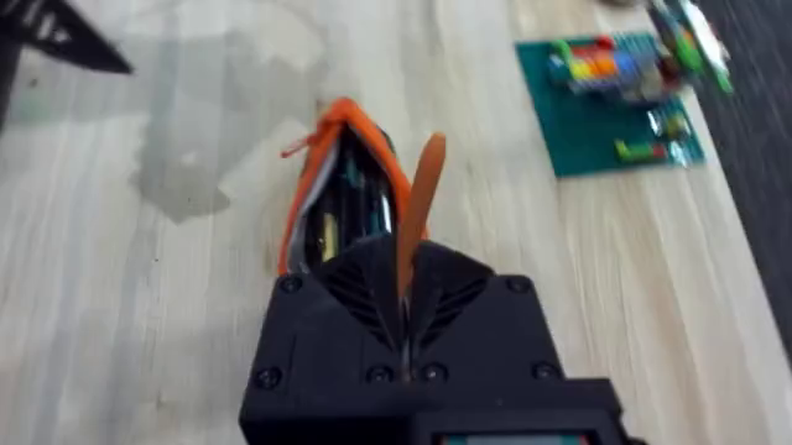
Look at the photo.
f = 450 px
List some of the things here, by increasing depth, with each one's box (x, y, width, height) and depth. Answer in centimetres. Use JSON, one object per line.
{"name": "orange pencil case", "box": [278, 98, 133, 176], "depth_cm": 32.7}
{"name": "colorful toy", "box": [548, 0, 183, 104], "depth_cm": 38.0}
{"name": "green mat", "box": [516, 33, 187, 144], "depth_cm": 45.7}

